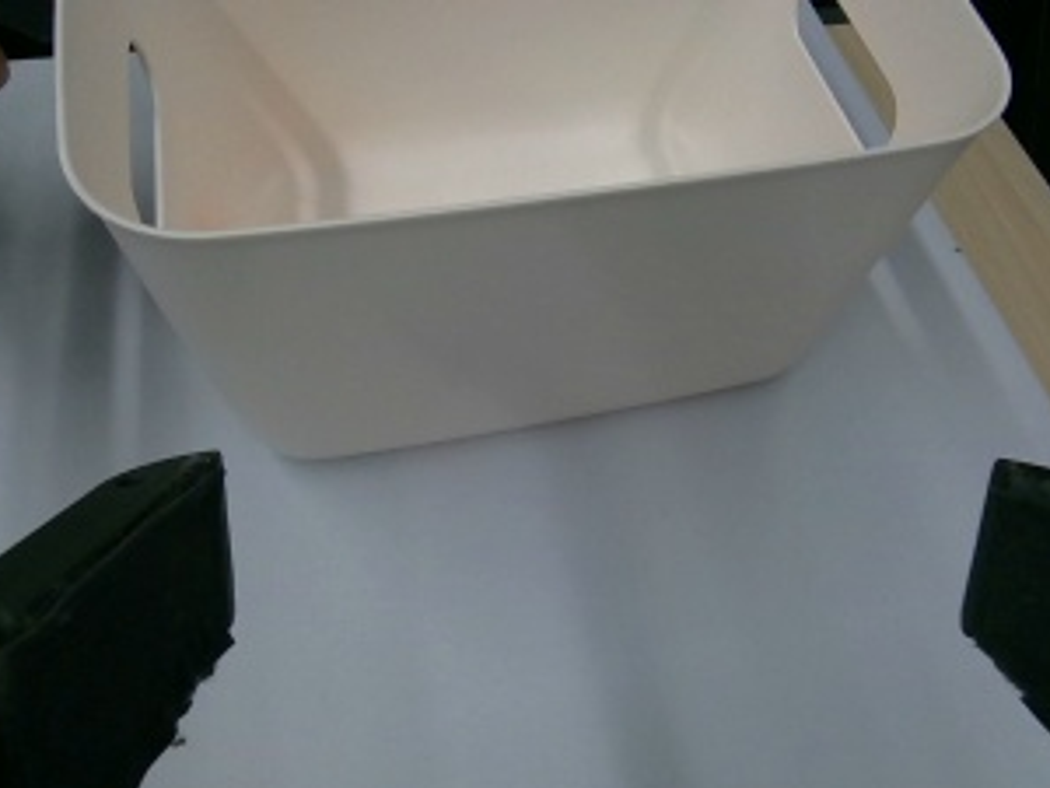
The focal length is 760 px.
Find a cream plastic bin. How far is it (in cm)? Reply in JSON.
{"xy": [530, 211], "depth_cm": 18.7}
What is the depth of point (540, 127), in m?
0.388
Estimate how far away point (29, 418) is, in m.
0.310
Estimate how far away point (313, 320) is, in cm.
21.1
